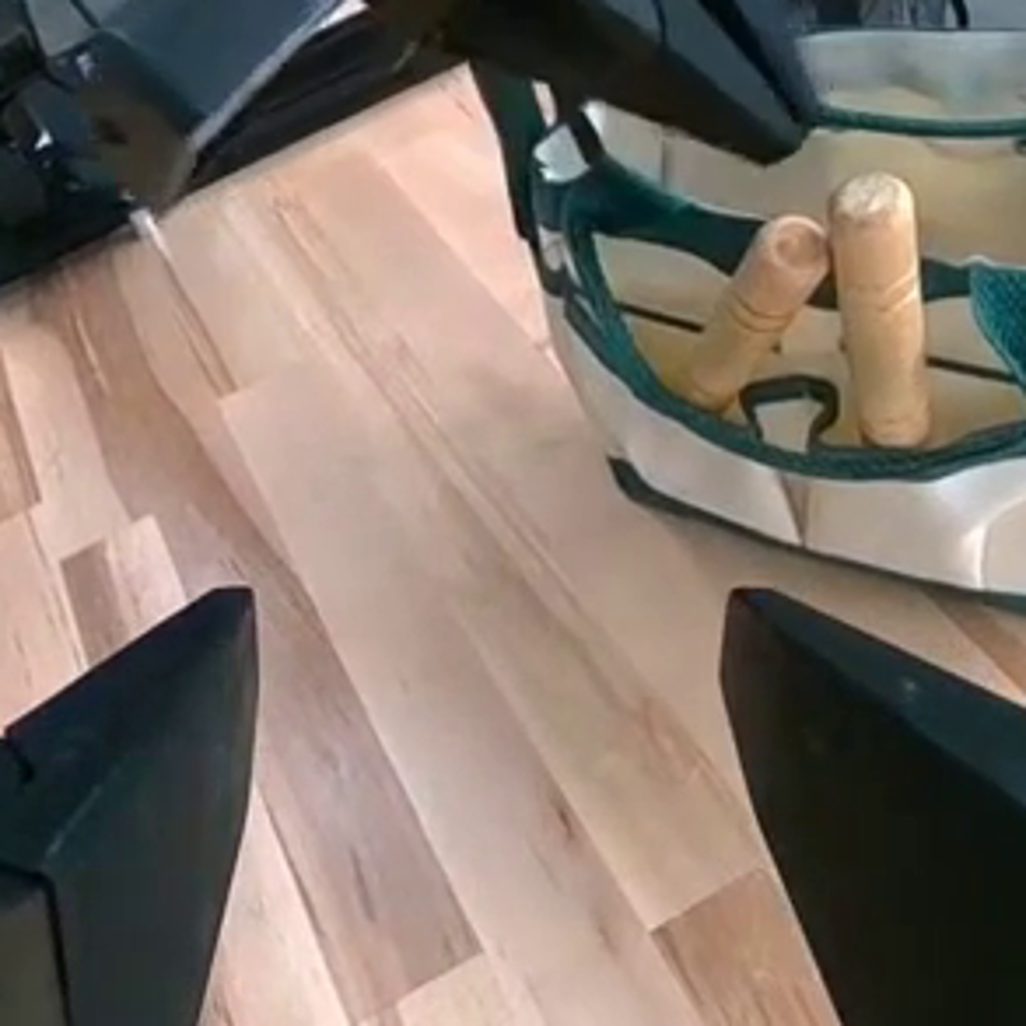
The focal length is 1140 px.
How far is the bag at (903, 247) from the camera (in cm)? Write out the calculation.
Real span ≈ 16.4 cm
Opposite edges: (880, 34), (941, 583)
Apparent span = √((941 − 880)² + (583 − 34)²) = 552 px
Distance from the camera = focal length × real span ÷ apparent span = 1140 × 16.4 ÷ 552 = 33.9 cm
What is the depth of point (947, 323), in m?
0.263
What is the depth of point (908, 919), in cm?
7.5
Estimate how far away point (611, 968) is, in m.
0.318
